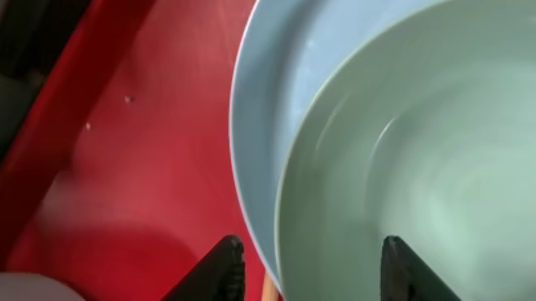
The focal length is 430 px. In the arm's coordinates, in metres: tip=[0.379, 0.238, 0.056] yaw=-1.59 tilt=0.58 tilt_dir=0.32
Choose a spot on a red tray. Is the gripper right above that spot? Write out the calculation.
Red tray: at (108, 206)
Where the gripper would land: (338, 225)
Gap right in the picture ≈ -0.102 m
Gap up in the picture ≈ -0.001 m
Picture right, in the arm's axes = (cos(yaw), sin(yaw)) = (cos(-1.59), sin(-1.59)) = (-0.019, -1.000)
Picture up, in the arm's axes = (-sin(yaw), cos(yaw)) = (1.000, -0.019)
Move = gap right * picture right + gap up * picture up = -0.102 * (-0.019, -1.000) + (-0.001) * (1.000, -0.019) = (0.001, 0.102) m
New position = tip + move = (0.379, 0.238) + (0.001, 0.102) = (0.380, 0.340) m
Length of the move = sqrt(0.001^2 + 0.102^2) = 0.102 m
Lined up (within 0.02 m)? 0.102 >= 0.02, so no
